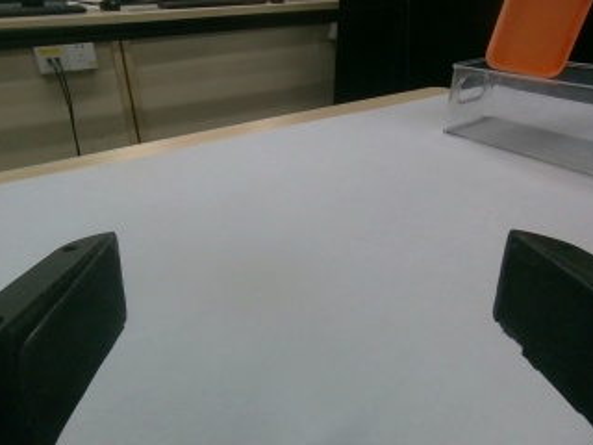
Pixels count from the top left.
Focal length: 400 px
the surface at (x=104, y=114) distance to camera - 134 centimeters
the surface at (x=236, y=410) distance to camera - 17 centimeters
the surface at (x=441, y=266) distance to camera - 26 centimeters
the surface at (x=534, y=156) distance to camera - 40 centimeters
